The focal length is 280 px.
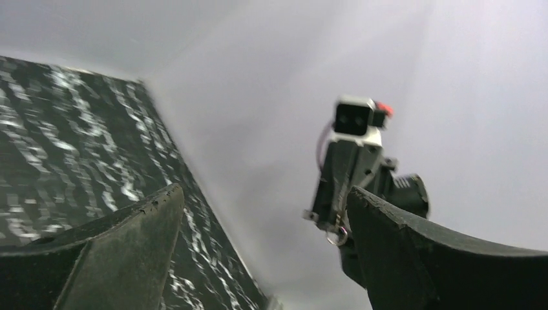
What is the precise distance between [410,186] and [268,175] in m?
0.458

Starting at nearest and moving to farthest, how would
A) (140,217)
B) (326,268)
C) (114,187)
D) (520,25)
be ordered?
1. (140,217)
2. (114,187)
3. (520,25)
4. (326,268)

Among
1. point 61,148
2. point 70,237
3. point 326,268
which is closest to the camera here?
point 70,237

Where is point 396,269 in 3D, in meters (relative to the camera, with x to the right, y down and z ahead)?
(0.042, 0.037, 0.092)

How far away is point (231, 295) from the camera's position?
66.1 centimetres

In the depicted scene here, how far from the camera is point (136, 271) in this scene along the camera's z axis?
0.315 feet

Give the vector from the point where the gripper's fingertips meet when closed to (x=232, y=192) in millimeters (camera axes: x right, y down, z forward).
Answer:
(-102, 81, 659)

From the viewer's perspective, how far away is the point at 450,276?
0.065 m

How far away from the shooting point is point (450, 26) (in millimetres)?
609

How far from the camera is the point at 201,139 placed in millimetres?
812

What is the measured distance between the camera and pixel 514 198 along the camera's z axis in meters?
0.626

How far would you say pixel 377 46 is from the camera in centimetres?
65.9

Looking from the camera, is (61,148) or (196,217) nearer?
(61,148)

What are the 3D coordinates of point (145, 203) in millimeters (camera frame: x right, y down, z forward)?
(-50, 18, 111)

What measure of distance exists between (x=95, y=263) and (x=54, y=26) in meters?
0.581

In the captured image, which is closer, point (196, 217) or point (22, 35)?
point (22, 35)

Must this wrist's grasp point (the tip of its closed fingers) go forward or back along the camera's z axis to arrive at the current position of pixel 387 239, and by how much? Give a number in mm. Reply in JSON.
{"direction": "back", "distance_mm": 51}

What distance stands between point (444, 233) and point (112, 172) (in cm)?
57.9

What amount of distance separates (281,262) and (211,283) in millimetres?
247

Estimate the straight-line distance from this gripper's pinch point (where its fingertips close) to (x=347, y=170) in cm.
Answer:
16.2

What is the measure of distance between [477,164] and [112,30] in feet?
2.768

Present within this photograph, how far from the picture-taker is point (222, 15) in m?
0.731

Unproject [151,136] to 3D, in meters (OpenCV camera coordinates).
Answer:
(-0.298, -0.054, 0.706)

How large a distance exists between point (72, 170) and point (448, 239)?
0.543 m

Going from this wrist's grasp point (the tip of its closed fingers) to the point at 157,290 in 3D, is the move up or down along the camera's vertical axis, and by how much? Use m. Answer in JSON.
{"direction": "down", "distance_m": 0.038}

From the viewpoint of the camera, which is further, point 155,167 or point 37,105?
point 155,167

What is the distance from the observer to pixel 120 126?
62.3cm
